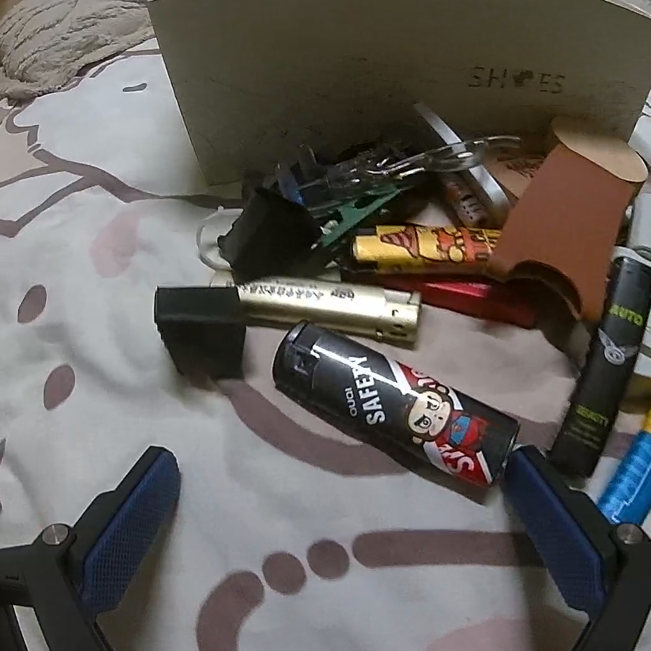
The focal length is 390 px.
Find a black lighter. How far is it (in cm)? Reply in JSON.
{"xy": [397, 411], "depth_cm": 11.2}
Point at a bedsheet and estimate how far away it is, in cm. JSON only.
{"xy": [22, 385], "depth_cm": 12.6}
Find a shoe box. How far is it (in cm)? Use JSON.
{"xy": [406, 66], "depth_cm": 15.7}
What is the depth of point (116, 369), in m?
0.130
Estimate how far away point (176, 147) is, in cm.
22.0
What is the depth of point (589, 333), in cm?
11.7
